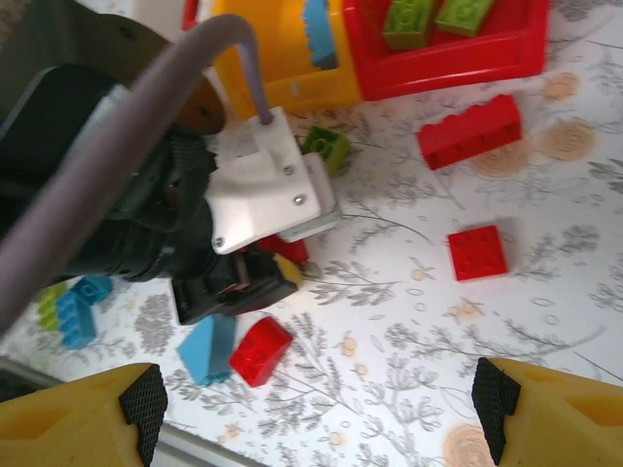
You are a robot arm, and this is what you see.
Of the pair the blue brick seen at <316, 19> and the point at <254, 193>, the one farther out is the blue brick seen at <316, 19>.
